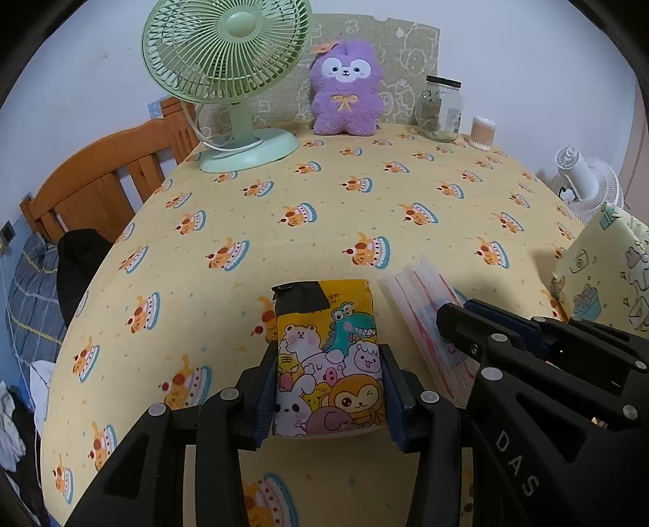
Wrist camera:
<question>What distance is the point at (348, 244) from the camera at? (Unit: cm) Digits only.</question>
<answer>20.0</answer>
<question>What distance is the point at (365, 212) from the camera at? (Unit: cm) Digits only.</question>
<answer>23.0</answer>
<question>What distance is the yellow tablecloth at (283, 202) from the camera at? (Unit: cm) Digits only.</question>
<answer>24.8</answer>
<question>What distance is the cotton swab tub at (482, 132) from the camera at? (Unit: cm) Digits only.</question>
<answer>38.2</answer>
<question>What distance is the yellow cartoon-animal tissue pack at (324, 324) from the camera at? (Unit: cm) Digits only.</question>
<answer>10.8</answer>
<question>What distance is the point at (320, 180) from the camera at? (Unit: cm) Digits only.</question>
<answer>27.9</answer>
